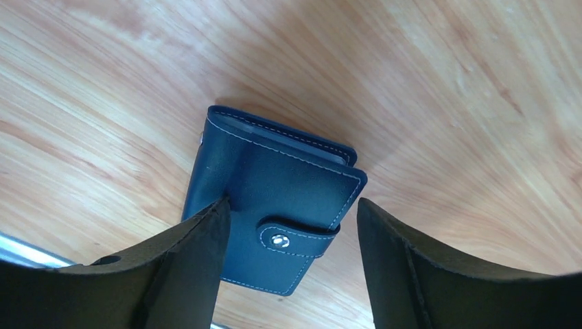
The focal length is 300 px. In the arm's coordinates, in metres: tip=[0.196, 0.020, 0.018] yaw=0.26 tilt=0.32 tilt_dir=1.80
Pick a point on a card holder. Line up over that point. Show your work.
Card holder: at (287, 177)
Going straight down, the gripper lands at: (293, 202)
Gap right in the image ≈ -0.003 m
Gap up in the image ≈ 0.019 m
Image right, in the arm's axes = (cos(yaw), sin(yaw)) = (cos(0.26), sin(0.26)) = (0.966, 0.257)
Image up, in the arm's axes = (-sin(yaw), cos(yaw)) = (-0.257, 0.966)
Move = gap right · image right + gap up · image up = -0.003 · (0.966, 0.257) + 0.019 · (-0.257, 0.966) = (-0.008, 0.018) m
Target = tip + move = (0.196, 0.020) + (-0.008, 0.018) = (0.188, 0.038) m
Length of the move = √((-0.008)² + 0.018²) = 0.01970 m
Lined up to begin with (within 0.02 m)? 0.01970 < 0.02, so yes
